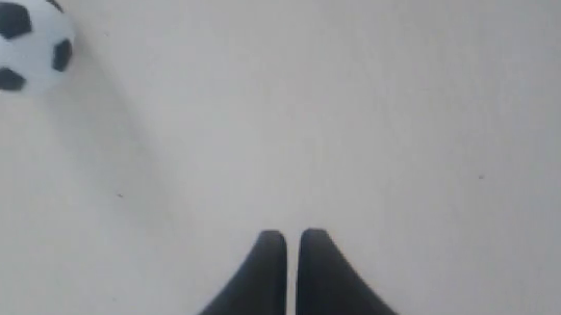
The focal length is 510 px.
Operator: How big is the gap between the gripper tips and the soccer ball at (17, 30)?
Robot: approx 4.2 inches
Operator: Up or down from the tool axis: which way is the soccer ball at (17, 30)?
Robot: up
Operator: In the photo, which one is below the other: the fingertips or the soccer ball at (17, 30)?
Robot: the fingertips
